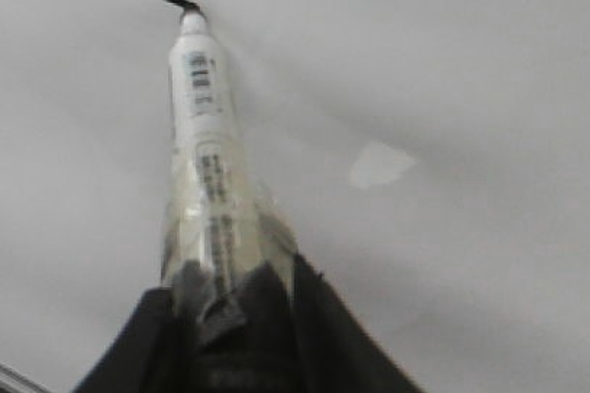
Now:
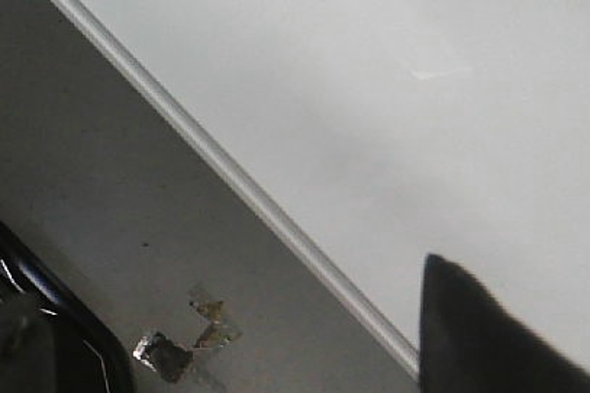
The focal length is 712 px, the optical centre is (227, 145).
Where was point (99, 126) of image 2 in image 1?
hidden
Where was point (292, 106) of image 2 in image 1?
hidden
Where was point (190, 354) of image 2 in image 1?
out of view
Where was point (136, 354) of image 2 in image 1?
out of view
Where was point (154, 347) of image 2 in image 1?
out of view
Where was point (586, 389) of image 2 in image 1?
on the gripper
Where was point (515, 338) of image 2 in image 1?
on the gripper
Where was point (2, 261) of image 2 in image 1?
out of view
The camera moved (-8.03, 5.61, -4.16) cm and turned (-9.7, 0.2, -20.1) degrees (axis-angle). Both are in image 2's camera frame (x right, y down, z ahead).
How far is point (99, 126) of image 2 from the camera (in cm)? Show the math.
In image 1: hidden, so can't triangulate
Estimated depth ≈ 109.9 cm
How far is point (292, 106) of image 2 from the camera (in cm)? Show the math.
In image 1: hidden, so can't triangulate
Estimated depth ≈ 35.8 cm
